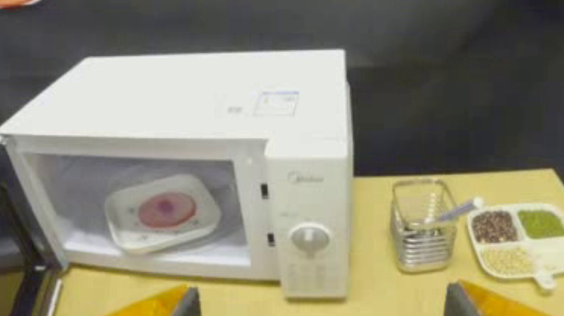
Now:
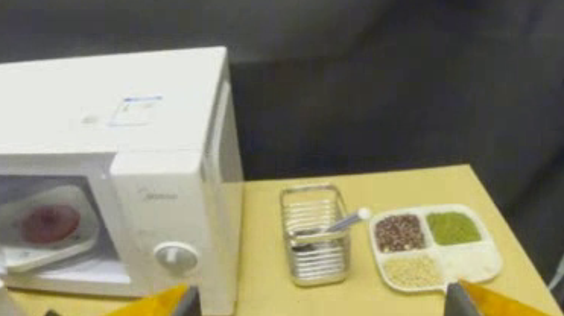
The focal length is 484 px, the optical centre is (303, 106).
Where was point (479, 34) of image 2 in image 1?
out of view
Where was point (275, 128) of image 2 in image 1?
[382, 129]
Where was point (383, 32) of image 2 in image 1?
[482, 42]
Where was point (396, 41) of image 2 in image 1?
[492, 51]
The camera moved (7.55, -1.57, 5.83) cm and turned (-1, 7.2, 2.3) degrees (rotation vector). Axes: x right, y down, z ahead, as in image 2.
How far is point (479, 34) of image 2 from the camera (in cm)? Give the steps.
In image 1: out of view, so can't triangulate
Estimated depth: about 79.6 cm
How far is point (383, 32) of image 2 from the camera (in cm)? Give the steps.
In image 1: (482, 42)
Lens distortion: too large to triangulate
Estimated depth: about 79.3 cm
